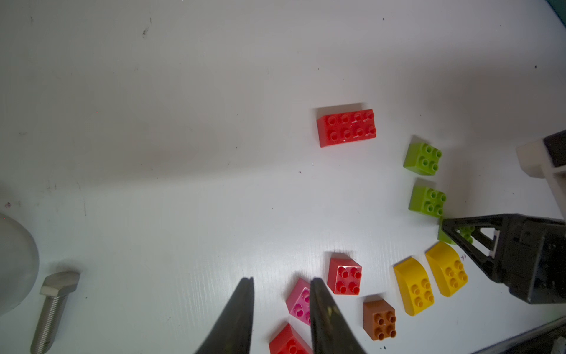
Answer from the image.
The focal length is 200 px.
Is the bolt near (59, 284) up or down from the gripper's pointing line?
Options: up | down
down
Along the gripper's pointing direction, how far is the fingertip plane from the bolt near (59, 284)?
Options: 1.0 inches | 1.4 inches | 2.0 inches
2.0 inches
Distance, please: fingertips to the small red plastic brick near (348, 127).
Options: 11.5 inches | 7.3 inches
7.3 inches
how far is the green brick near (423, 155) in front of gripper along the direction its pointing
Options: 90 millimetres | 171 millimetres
171 millimetres
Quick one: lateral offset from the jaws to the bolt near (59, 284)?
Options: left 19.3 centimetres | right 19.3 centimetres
left 19.3 centimetres
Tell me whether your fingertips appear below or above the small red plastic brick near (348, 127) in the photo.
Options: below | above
below
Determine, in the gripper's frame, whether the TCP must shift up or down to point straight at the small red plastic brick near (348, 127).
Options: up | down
up
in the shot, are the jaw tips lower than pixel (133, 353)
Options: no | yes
no
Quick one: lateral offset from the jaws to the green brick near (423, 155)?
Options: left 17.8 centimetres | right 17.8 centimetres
right 17.8 centimetres
